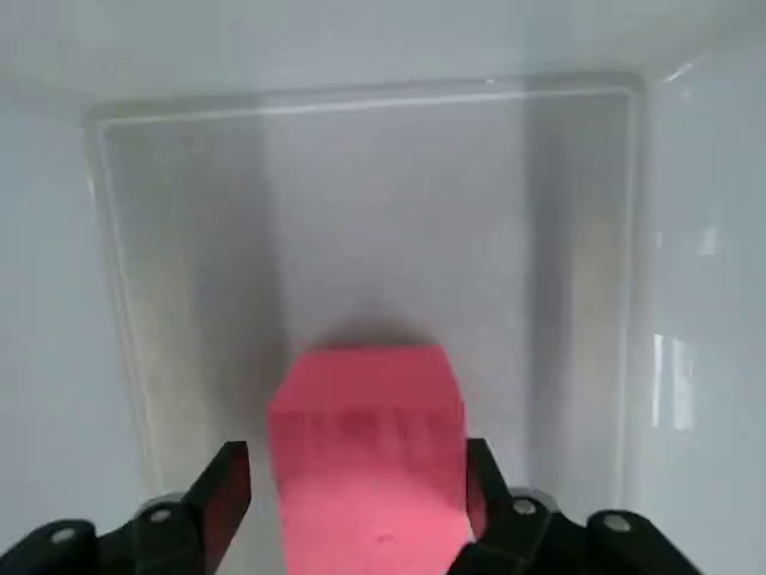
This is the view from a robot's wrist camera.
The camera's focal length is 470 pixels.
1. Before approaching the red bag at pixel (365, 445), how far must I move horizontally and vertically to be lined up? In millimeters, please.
3 millimetres to the right and 15 millimetres up
